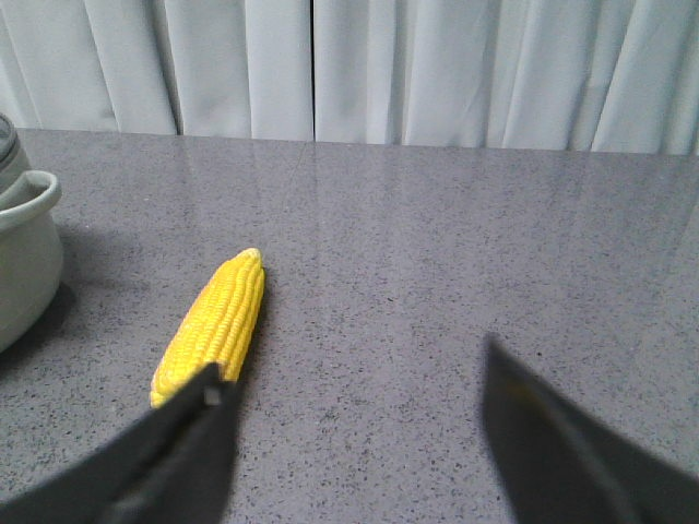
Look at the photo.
Is the spot at (639, 485) less than 100 mm out from the lens? Write 1 for yes and 0 for no.
1
Is the spot at (87, 87) less than 1000 mm out from the lens? Write 1 for yes and 0 for no.
1
Is the spot at (158, 205) less than 330 mm out from the lens? Write 1 for yes and 0 for no.
0
Is the spot at (212, 37) less than 370 mm out from the lens? Write 1 for yes and 0 for no.
0
